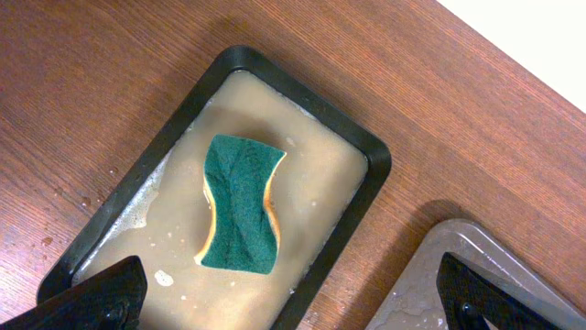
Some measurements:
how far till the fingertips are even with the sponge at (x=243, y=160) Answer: roughly 0.165 metres
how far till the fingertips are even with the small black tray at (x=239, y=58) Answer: roughly 0.225 metres
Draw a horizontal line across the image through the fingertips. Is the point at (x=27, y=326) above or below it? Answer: below
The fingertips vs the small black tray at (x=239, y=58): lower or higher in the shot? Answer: lower
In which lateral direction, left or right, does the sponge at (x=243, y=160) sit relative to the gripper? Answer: left
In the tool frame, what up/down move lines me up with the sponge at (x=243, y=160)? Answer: down 0.039 metres
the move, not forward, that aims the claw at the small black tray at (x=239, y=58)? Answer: left 0.051 metres, up 0.040 metres
